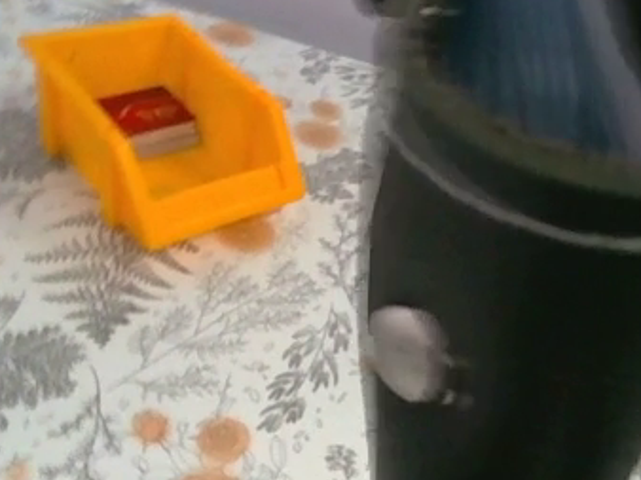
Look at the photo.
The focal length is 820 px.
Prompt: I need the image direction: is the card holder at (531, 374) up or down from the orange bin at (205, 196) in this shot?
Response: Down.

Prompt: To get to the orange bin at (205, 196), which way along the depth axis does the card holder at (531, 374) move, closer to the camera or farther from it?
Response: Farther.

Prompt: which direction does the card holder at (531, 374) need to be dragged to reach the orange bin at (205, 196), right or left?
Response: Left.

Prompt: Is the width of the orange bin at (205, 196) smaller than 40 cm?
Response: Yes.

